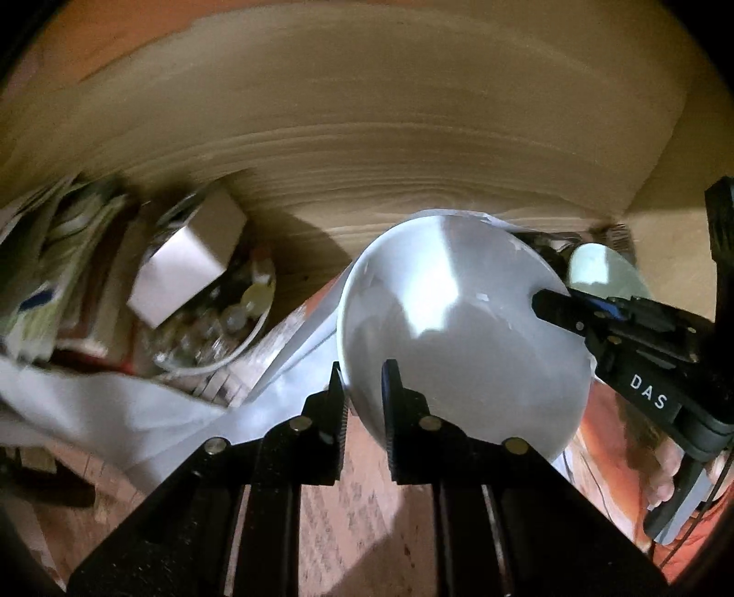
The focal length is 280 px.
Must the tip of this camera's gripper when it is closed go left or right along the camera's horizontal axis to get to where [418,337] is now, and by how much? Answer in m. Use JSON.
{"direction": "right", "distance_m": 0.032}

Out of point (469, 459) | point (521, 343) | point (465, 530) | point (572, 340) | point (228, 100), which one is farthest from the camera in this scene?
point (521, 343)

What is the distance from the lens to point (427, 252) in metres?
0.16

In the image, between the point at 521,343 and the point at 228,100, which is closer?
the point at 228,100

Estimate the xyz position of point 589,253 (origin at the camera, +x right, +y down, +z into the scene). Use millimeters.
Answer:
(207, -40, 198)

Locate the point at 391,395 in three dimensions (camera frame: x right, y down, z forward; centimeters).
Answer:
(0.9, 3.5, 9.5)

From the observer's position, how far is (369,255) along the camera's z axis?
5.55 inches

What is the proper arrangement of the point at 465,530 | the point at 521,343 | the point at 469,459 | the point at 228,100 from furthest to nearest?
the point at 521,343
the point at 228,100
the point at 469,459
the point at 465,530

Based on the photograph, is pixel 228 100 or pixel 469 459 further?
pixel 228 100

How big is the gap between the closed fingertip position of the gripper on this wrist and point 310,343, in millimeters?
61

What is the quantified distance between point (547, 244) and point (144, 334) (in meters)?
0.39

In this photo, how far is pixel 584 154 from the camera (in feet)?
0.56

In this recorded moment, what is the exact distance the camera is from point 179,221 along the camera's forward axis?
0.11 meters

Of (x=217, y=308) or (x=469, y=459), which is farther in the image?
(x=217, y=308)

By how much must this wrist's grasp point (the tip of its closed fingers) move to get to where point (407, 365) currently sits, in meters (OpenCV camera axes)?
(0.024, 0.005, 0.029)

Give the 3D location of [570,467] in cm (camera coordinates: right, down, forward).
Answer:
(15.8, 13.2, 14.4)

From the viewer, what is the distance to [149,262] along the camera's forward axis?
0.11 meters

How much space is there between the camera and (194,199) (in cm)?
12.1

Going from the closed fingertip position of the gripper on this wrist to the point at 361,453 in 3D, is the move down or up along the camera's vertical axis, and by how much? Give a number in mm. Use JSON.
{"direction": "down", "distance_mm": 63}

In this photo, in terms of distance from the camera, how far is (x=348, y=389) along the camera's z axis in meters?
0.11

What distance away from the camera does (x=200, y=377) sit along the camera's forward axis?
0.513 feet

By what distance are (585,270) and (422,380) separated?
7.58 inches

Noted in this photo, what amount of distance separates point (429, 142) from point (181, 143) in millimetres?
160

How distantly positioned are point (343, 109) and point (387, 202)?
3.27 inches

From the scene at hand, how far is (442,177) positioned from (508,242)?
0.232ft

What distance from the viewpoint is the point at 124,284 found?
105 mm

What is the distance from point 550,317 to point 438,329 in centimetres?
7.2
